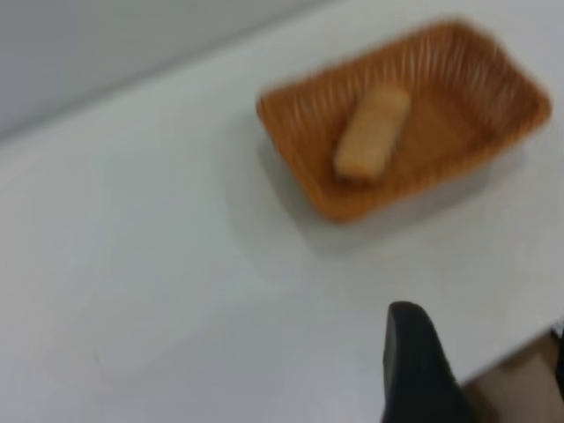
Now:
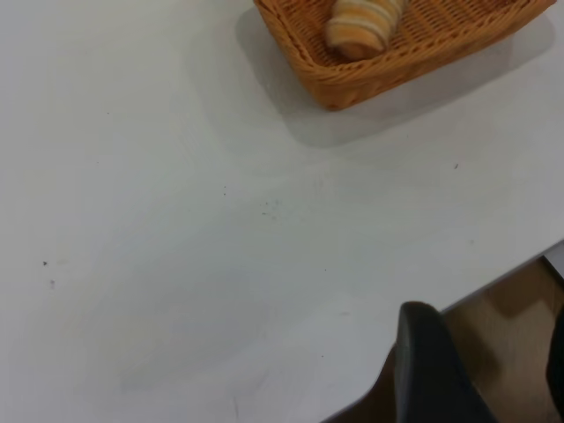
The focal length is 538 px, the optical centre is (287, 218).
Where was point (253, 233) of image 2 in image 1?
[275, 340]
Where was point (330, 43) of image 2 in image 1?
[336, 173]
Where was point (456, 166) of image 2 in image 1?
[444, 278]
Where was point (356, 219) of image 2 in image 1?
[362, 326]
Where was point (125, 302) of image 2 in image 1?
[170, 404]
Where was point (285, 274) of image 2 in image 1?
[304, 376]
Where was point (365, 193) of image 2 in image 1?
[368, 302]
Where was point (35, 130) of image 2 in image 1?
[90, 249]
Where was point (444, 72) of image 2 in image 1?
[432, 193]
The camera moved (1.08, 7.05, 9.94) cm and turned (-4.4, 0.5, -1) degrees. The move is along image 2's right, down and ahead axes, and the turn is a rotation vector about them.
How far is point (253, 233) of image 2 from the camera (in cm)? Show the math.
In image 1: (275, 340)
Lens distortion: small
Corrected for the turn = (275, 340) rotated by (4.4, -0.5, 1) degrees = (269, 297)
Parallax in y = 297 - 233 = 64 px
Pixels from centre = 297 - 218 = 79 px
Depth = (focal length × move down - pixels from centre × move ahead) / parallax = (538 × 7.05 - 79 × 9.94) / 64 = (3792.9 - 785.26) / 64 = 3007.64 / 64 = 47.0 cm
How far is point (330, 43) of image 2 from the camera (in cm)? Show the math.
In image 1: (336, 173)
Lens distortion: small
Corrected for the turn = (336, 173) rotated by (4.4, -0.5, 1) degrees = (333, 132)
Parallax in y = 132 - 43 = 89 px
Pixels from centre = 132 - 218 = -86 px
Depth = (focal length × move down - pixels from centre × move ahead) / parallax = (538 × 7.05 - (-86) × 9.94) / 89 = (3792.9 - (-854.84)) / 89 = 4647.74 / 89 = 52.2 cm
